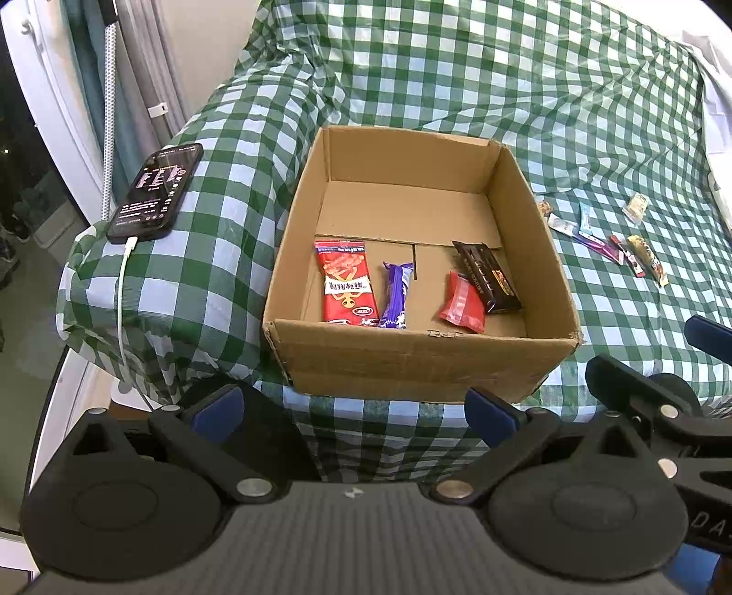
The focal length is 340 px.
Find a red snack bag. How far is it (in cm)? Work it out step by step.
Location: (346, 282)
Edges: (324, 285), (370, 280)
Size in the image = sqrt((370 - 324)^2 + (285 - 280)^2) = 46 px
Physical size: about 5.5 cm
Distance = focal length * physical size / size in the image = 340 * 5.5 / 46 = 40.7 cm
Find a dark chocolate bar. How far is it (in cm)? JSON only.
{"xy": [487, 277], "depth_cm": 39.2}
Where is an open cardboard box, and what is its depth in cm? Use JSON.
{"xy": [412, 362], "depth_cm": 29.1}
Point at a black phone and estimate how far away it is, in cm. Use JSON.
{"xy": [156, 192], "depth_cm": 30.0}
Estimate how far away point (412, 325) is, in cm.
38.2
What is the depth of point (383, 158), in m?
0.490
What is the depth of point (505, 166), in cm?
43.9
